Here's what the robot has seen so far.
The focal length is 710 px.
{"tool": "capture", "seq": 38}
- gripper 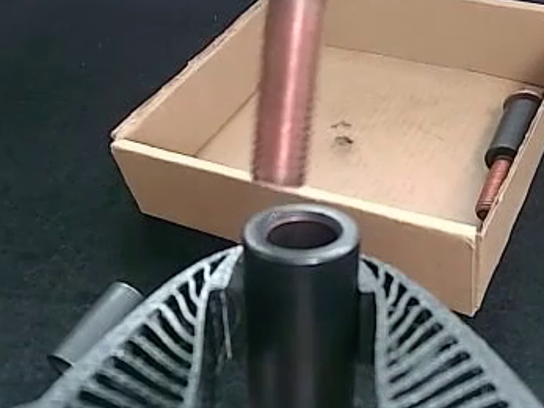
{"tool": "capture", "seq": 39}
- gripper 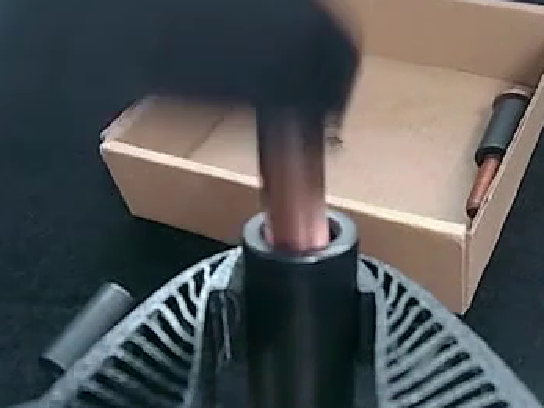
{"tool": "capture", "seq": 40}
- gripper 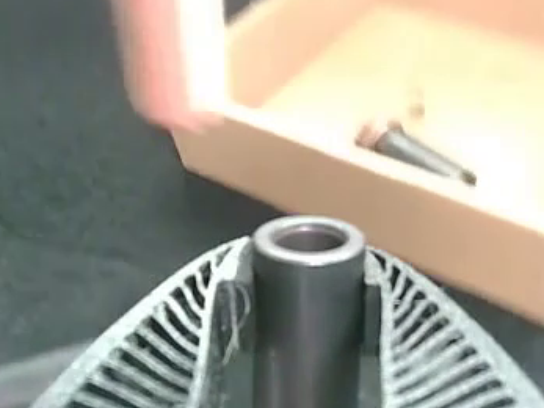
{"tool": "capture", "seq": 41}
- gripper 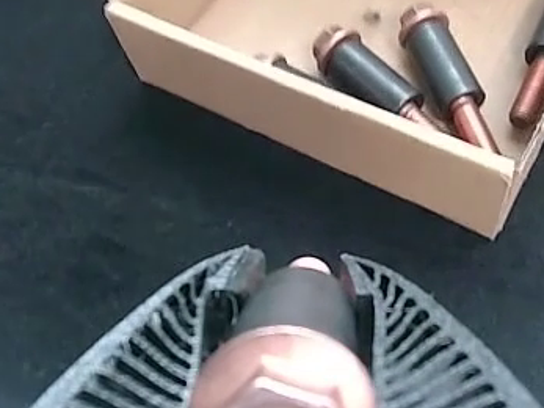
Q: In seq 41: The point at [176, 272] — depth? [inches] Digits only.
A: 10.1
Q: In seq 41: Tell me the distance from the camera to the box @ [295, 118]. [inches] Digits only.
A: 9.8
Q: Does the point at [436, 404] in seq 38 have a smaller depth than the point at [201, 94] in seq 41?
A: Yes
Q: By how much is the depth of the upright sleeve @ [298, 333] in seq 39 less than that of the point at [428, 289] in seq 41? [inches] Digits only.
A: 4.9
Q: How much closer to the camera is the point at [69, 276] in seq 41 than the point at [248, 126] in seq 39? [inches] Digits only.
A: 4.1
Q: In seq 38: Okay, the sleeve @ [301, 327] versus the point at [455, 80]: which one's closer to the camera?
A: sleeve @ [301, 327]
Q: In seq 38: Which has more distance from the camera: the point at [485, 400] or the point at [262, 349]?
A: point at [262, 349]
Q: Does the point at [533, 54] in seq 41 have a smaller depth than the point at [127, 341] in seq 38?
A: No
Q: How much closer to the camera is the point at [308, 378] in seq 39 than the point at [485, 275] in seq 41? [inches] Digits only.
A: 4.7
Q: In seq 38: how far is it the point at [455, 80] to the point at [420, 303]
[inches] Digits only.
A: 10.8
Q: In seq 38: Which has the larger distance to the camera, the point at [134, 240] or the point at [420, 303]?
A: point at [134, 240]
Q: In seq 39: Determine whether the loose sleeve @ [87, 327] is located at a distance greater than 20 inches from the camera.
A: No
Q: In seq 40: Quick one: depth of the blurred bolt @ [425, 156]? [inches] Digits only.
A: 10.1
